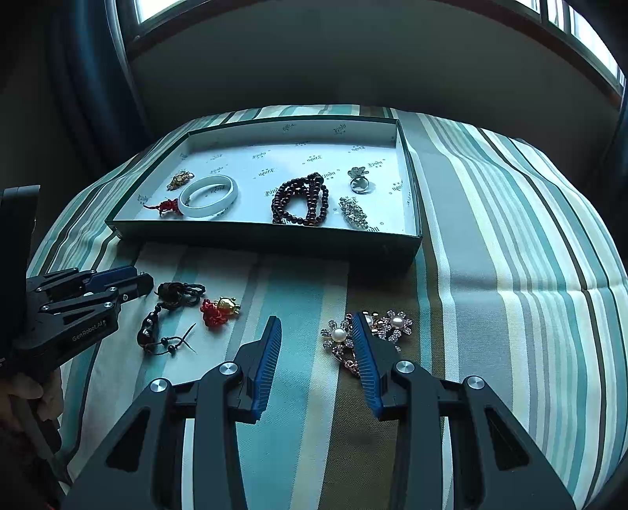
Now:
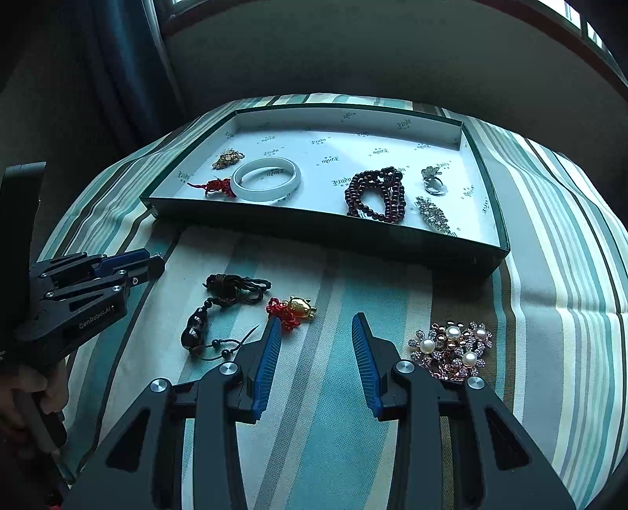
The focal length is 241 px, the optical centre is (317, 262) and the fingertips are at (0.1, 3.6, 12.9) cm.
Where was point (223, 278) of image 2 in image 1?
[168, 285]
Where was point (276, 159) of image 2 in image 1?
[218, 177]
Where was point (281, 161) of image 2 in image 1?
[222, 178]
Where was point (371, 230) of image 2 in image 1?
[292, 234]
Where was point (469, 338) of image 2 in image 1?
[383, 326]
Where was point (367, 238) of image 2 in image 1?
[288, 241]
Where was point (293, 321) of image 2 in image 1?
[220, 317]
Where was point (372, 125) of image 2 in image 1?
[310, 134]
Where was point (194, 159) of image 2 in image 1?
[151, 181]
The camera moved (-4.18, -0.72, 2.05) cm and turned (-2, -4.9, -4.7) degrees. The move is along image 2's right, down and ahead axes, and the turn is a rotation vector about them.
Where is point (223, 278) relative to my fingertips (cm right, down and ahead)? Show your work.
Match in image 1: (168, 285)
Lens distortion: too large to triangulate
Estimated depth ~ 15.7 cm
Right of the camera ~ -6.5 cm
Down from the camera ~ 1.1 cm
From the fingertips = (right, down, depth) - fingertips = (-6.5, 1.1, 15.7) - (0.1, 3.6, 12.9) = (-6.6, -2.5, 2.8) cm
Would closing now pinch that exact spot? no
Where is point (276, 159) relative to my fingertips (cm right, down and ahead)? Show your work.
Match in image 1: (218, 177)
Lens distortion: too large to triangulate
Estimated depth ~ 23.4 cm
Right of the camera ~ -4.3 cm
Down from the camera ~ -10.8 cm
From the fingertips = (right, down, depth) - fingertips = (-4.3, -10.8, 23.4) - (0.1, 3.6, 12.9) = (-4.4, -14.4, 10.5) cm
Would closing now pinch that exact spot? no
